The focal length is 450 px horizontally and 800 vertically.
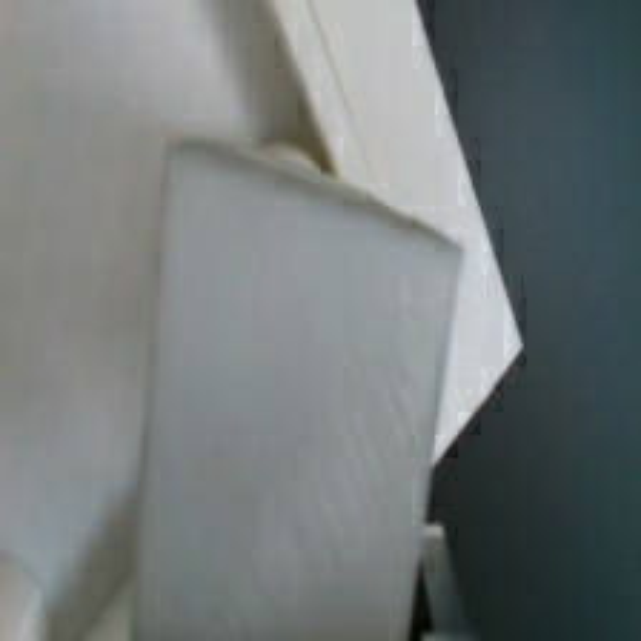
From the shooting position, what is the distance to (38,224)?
0.409ft

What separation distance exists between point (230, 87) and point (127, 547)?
0.285 feet

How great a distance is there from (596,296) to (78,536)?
0.177m

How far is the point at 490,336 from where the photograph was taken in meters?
0.121

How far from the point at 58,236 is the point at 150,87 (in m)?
0.035

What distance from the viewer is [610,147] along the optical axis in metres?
0.150

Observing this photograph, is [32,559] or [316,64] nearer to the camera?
[316,64]

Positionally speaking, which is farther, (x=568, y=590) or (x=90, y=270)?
(x=568, y=590)

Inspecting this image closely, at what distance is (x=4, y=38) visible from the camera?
0.117 metres

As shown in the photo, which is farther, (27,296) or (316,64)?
(27,296)

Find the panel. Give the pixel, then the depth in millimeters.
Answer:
(373,115), 108 millimeters

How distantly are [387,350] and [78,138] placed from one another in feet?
0.340

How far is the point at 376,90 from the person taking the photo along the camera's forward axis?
0.107m

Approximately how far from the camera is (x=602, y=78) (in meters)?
0.146

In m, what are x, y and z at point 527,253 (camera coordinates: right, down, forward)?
(0.068, -0.012, 0.152)

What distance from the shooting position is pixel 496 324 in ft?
0.397

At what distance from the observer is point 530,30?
140 millimetres

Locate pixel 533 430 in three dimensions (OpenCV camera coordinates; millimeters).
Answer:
(75, 23, 163)
